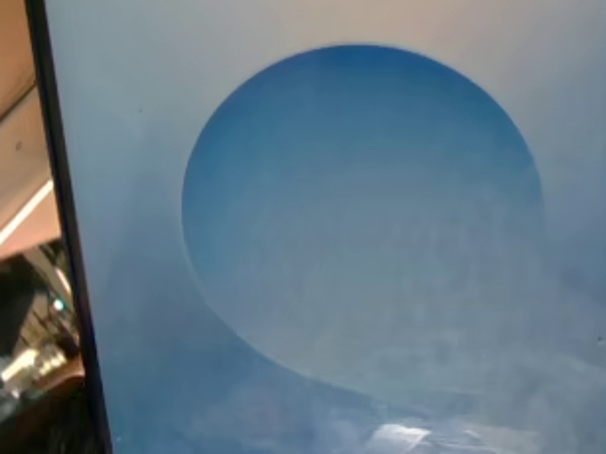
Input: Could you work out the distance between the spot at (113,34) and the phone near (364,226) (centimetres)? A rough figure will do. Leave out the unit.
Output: 3
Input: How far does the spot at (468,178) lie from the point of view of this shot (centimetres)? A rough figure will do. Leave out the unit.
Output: 7
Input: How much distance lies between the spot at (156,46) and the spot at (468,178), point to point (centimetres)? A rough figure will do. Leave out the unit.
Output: 4
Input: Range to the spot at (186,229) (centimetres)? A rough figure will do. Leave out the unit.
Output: 8
